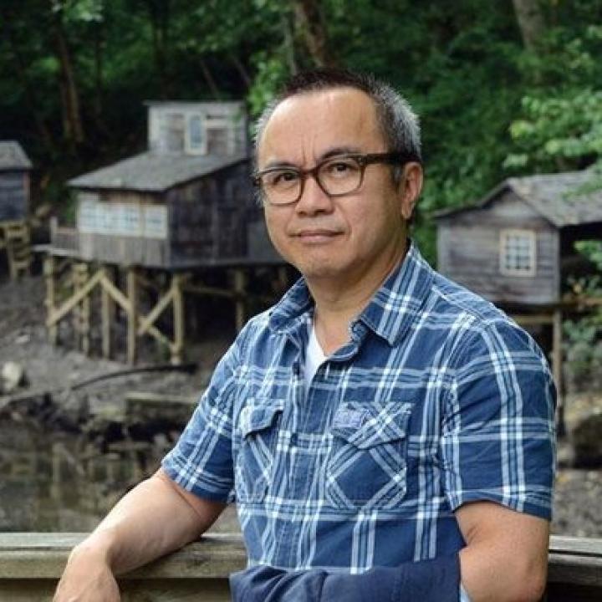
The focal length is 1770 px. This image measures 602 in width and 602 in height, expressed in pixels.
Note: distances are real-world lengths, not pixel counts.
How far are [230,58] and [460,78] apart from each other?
11.4 m

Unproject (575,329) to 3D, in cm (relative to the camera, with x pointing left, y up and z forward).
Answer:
(-358, -38, 2306)

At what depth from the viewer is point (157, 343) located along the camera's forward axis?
34.5 m

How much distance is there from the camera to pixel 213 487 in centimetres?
344

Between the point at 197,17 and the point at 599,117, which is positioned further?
the point at 197,17

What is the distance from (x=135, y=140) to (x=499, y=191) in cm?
1920

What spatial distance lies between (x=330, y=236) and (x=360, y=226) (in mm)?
56

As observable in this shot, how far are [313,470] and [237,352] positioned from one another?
38 cm

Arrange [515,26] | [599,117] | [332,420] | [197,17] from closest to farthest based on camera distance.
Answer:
[332,420] → [599,117] → [515,26] → [197,17]

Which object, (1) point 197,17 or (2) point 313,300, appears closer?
(2) point 313,300

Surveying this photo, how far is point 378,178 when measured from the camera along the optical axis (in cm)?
315

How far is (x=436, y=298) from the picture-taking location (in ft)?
10.1

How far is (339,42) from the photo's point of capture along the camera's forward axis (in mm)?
30500

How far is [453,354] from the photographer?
297cm

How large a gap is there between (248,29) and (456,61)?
4748mm

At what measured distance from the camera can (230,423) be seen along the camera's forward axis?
337cm

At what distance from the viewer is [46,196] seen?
4266 cm

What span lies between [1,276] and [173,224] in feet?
29.4

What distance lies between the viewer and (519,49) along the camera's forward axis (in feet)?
92.2

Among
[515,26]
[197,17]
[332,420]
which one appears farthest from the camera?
[197,17]

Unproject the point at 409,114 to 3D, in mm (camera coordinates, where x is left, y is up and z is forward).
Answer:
(-197, 338, 3217)

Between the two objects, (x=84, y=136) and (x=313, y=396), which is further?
(x=84, y=136)

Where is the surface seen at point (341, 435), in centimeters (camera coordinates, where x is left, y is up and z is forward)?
(-7, -23, 302)
